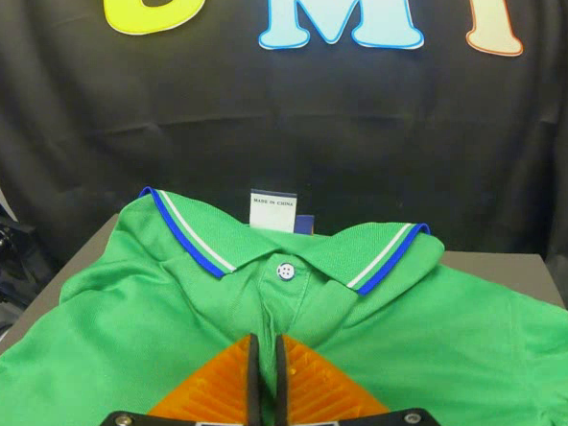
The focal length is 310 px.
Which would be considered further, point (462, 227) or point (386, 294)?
point (462, 227)

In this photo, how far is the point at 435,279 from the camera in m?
0.165

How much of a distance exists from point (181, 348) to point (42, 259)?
0.278 metres

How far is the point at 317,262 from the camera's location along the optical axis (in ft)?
0.558

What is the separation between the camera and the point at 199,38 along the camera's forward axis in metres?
0.596

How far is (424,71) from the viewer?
543 mm

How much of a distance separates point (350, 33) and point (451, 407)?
68.1cm

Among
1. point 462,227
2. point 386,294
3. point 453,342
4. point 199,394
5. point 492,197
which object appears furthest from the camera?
point 462,227

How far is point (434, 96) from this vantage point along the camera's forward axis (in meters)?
0.569

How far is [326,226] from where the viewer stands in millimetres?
814

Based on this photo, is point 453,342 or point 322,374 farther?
point 453,342

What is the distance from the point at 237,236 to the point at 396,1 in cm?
63.3

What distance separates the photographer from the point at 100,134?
0.709 meters

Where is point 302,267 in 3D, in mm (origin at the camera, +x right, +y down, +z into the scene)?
(11, 35, 172)

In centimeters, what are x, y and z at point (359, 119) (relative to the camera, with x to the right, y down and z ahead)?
(16.4, -23.2, 63.9)

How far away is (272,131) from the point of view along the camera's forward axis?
2.300 feet

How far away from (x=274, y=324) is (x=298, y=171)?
2.024ft

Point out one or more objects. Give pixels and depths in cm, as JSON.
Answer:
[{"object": "grey table", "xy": [507, 268], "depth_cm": 18.1}, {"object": "green polo shirt", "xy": [113, 333], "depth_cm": 13.3}]
